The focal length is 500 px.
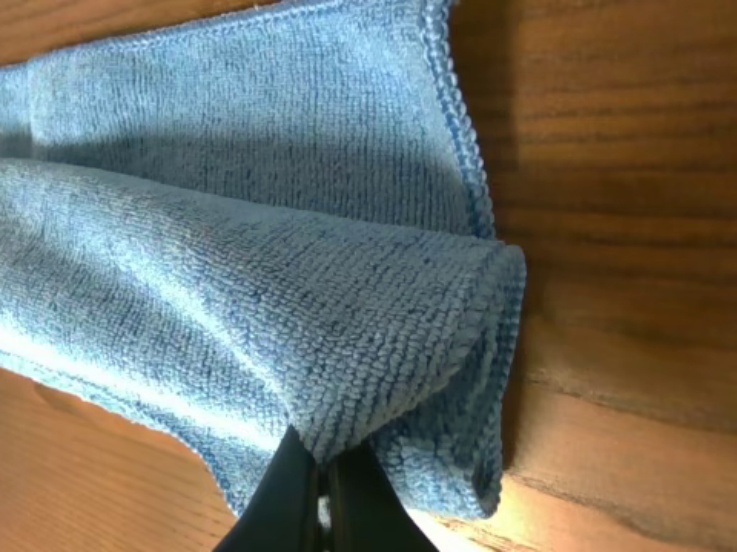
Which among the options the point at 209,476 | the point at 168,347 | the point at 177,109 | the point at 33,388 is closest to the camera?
the point at 168,347

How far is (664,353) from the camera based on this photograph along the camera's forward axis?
106 millimetres

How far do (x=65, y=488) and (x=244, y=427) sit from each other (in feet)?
0.511

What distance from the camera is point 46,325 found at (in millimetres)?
129

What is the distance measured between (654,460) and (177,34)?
0.162 metres

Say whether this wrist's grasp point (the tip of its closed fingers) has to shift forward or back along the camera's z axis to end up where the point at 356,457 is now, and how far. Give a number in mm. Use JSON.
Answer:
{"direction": "back", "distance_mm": 19}

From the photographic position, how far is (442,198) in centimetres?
11.4

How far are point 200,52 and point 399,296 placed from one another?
9.8cm

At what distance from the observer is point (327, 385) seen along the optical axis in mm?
81

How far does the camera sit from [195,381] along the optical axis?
0.109 meters

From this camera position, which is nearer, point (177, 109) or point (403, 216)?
point (403, 216)

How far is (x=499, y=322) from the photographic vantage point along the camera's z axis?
0.110 metres

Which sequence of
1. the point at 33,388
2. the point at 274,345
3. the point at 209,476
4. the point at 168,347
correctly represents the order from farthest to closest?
the point at 33,388, the point at 209,476, the point at 168,347, the point at 274,345

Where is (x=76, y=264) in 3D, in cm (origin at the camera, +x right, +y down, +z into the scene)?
(-8.0, -0.3, 12.9)

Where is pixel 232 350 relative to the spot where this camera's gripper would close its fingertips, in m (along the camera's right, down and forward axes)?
(-0.019, -0.019, 0.009)

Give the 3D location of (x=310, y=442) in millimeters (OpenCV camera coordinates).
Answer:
(-9, 27, 80)

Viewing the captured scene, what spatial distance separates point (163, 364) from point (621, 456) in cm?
10.3

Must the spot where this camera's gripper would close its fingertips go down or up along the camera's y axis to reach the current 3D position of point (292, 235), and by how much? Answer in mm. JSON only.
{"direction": "up", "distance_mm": 43}

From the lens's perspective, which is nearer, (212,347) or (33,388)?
(212,347)

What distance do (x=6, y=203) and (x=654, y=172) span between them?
0.177 meters

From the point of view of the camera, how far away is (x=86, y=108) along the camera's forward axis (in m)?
0.157

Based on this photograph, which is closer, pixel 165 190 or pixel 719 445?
pixel 719 445

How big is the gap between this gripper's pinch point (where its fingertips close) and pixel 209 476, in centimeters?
9.0

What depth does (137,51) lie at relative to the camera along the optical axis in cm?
14.6

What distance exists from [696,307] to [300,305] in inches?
3.00

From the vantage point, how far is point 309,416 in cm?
7.8

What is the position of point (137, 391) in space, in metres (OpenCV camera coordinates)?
(-0.059, 0.030, 0.122)
